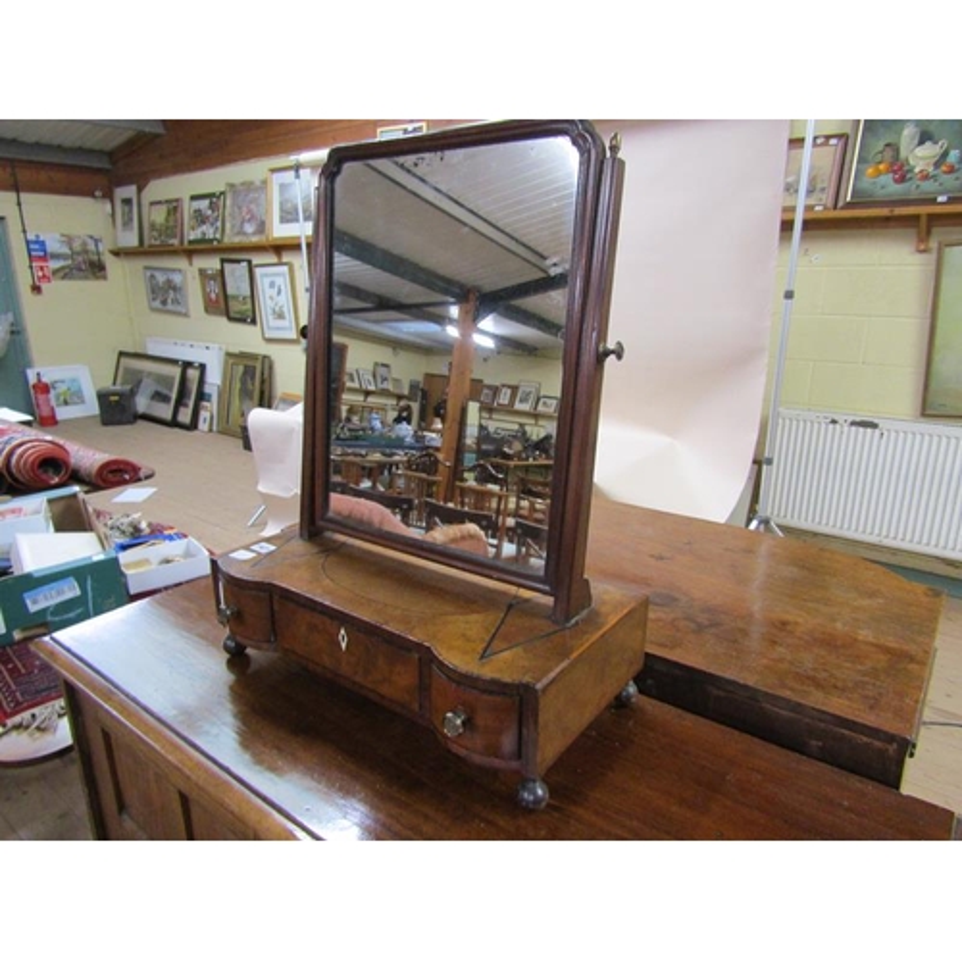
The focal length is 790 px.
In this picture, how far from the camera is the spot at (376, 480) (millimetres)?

Roughly 978 millimetres from the viewpoint.

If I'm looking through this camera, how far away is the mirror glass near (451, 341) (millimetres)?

Maybe 910 millimetres.

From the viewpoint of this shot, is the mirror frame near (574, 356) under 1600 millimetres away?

Yep

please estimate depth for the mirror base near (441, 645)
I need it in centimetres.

74.0 centimetres or so.

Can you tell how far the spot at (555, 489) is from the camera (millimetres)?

805 millimetres from the camera.

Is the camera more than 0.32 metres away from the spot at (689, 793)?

Yep

